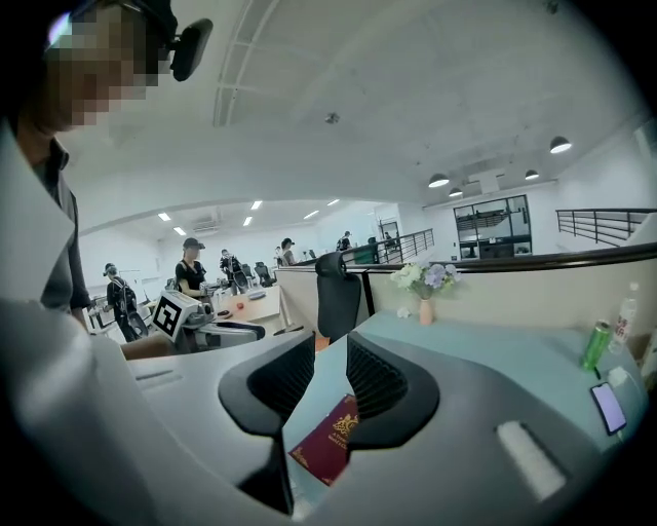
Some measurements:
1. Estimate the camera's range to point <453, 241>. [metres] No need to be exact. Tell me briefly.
I'd estimate 5.8 meters.
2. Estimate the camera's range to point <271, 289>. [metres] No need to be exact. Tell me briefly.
I'd estimate 2.2 meters.
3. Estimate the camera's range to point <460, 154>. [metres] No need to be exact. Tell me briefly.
I'd estimate 3.2 meters.
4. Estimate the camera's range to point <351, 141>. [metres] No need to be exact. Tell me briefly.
I'd estimate 2.9 meters.
